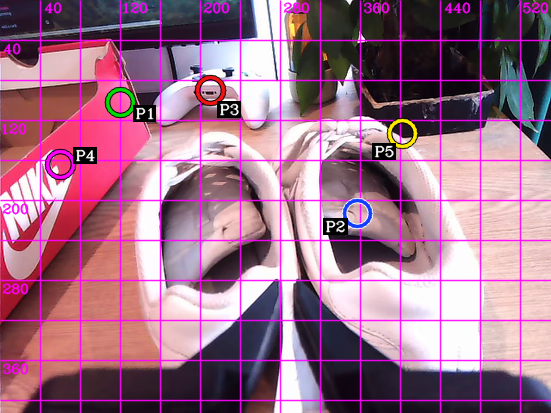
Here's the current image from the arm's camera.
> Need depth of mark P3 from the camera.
48.2 centimeters
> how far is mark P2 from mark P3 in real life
32.0 centimeters
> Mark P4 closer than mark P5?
yes
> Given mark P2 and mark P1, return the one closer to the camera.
mark P2
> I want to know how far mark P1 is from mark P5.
28.5 centimeters
